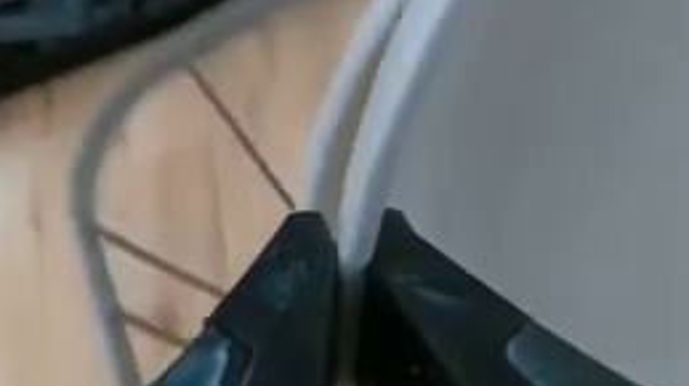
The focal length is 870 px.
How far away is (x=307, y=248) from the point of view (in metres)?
0.091

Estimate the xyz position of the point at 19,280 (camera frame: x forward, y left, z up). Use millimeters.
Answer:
(393, 152, -41)

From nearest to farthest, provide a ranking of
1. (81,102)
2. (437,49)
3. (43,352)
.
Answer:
1. (437,49)
2. (43,352)
3. (81,102)

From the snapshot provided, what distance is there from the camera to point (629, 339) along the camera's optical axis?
143mm

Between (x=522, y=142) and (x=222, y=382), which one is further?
(x=522, y=142)

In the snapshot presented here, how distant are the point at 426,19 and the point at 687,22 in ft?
0.172

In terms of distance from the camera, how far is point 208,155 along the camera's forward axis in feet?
1.288

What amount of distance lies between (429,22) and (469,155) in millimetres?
33

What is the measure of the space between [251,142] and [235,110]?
2.1 centimetres

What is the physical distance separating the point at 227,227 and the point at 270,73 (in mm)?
80

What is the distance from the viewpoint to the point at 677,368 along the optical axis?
0.148 metres

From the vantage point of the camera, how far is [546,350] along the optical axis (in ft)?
0.237

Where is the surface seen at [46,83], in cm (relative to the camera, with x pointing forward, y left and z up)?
(44.7, 16.1, 5.9)

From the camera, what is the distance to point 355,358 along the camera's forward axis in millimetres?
99

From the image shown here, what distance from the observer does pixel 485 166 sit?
119 mm

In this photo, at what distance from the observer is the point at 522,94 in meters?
0.117

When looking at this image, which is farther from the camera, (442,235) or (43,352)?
(43,352)

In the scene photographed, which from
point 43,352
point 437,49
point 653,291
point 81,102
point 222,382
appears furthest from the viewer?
point 81,102

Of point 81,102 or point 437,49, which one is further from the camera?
point 81,102

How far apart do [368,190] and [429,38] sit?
18mm

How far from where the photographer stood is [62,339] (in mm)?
371

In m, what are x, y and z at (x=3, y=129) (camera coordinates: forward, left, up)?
(0.442, 0.183, 0.034)
